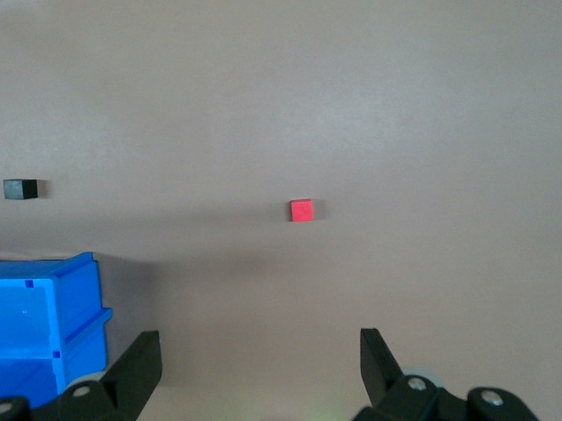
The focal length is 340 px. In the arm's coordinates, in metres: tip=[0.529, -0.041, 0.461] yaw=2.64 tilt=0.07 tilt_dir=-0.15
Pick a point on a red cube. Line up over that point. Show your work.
Red cube: pixel (301, 208)
Going straight down, the gripper lands at: (290, 211)
Offset right in the image ≈ 0.019 m
Offset up in the image ≈ 0.005 m
Image right, in the arm's axes = (cos(yaw), sin(yaw)) = (cos(2.64), sin(2.64)) = (-0.877, 0.481)
Image up, in the arm's axes = (-sin(yaw), cos(yaw)) = (-0.481, -0.877)
Move = offset right × image right + offset up × image up = 0.019 × (-0.877, 0.481) + 0.005 × (-0.481, -0.877) = (-0.019, 0.005) m
Target = tip + move = (0.529, -0.041) + (-0.019, 0.005) = (0.510, -0.036) m
Length of the move = √((-0.019)² + 0.005²) = 0.01965 m
Already lined up (within 0.02 m)? 0.01965 < 0.02, so yes
